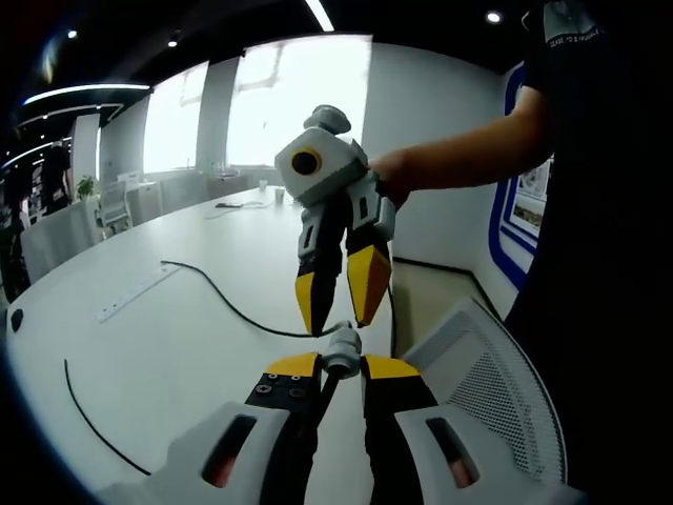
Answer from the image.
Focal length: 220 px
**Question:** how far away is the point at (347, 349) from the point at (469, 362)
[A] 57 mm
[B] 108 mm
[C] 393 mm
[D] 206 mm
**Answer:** D

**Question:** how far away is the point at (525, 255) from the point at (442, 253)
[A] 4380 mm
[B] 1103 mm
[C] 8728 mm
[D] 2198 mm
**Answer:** B

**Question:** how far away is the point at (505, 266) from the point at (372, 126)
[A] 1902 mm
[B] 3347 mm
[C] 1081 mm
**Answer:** A

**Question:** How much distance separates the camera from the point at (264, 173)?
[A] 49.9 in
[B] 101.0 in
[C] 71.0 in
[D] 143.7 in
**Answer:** B

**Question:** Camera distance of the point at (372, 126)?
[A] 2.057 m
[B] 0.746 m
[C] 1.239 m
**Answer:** A

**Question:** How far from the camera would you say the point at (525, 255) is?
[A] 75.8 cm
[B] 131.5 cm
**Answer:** B

